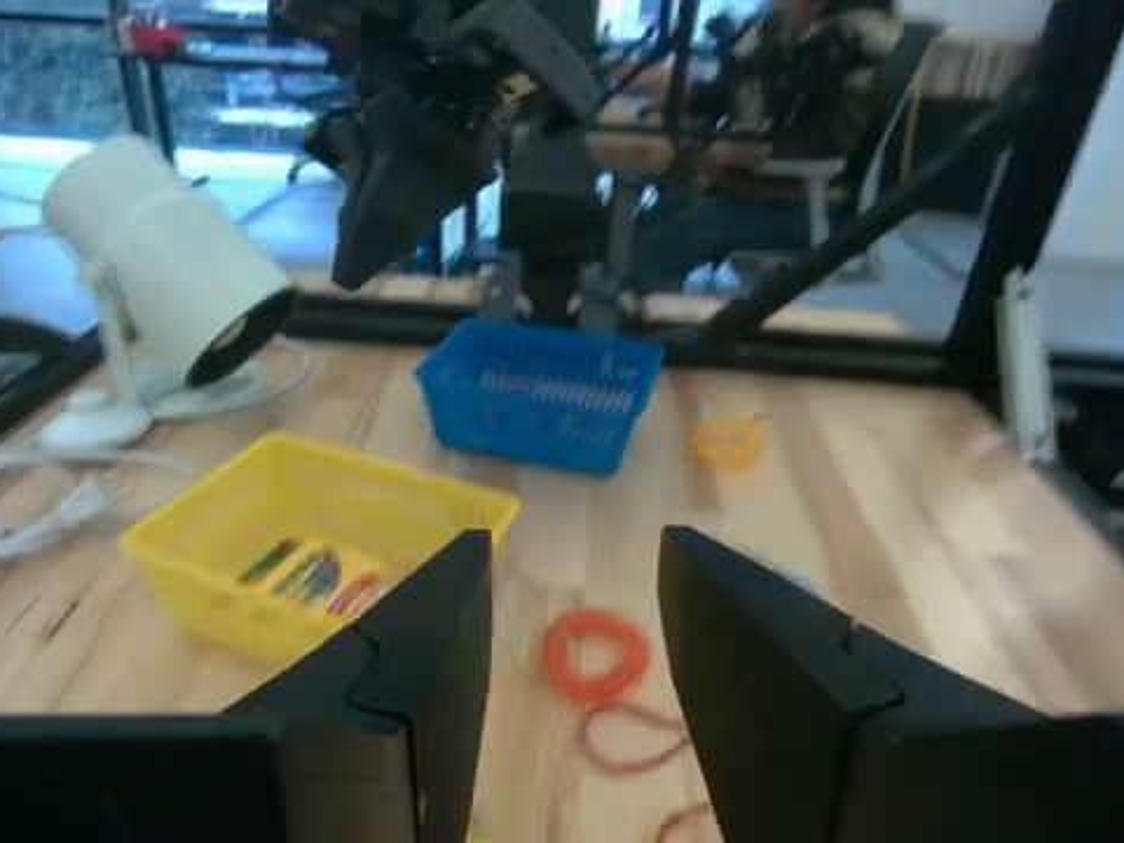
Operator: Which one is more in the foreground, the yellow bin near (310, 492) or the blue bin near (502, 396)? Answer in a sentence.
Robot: Between the yellow bin near (310, 492) and the blue bin near (502, 396), the one more in the foreground is the yellow bin.
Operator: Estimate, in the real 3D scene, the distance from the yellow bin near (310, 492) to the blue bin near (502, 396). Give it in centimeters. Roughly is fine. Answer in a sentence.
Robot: The segment joining the yellow bin near (310, 492) and the blue bin near (502, 396) has a length of 14 centimeters.
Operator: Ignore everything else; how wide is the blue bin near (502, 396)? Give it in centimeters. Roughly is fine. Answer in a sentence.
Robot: The span of the blue bin near (502, 396) from edge to edge is 15 centimeters.
